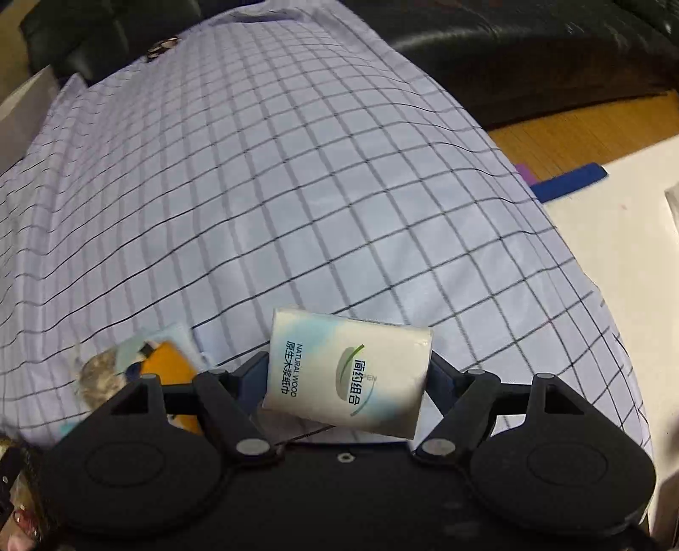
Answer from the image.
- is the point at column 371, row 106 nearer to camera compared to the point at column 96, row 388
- no
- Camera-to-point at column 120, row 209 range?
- 0.282 metres
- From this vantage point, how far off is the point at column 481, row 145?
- 0.303 metres
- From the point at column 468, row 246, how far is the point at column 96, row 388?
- 0.319 metres
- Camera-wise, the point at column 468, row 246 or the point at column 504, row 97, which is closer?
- the point at column 468, row 246
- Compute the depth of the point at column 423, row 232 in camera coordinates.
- 0.227 metres
